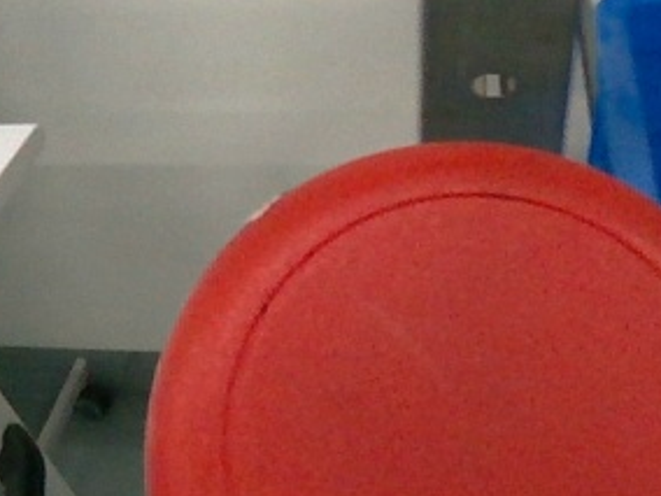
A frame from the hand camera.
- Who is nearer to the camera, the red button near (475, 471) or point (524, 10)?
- the red button near (475, 471)
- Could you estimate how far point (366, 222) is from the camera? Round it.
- roughly 6 cm
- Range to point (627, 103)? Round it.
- roughly 39 cm
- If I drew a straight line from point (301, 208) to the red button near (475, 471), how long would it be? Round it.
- roughly 2 cm
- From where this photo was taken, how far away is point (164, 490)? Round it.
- roughly 6 cm
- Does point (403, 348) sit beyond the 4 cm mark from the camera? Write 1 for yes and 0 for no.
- 1
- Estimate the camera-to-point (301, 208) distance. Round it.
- roughly 7 cm
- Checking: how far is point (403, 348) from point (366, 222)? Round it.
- roughly 1 cm
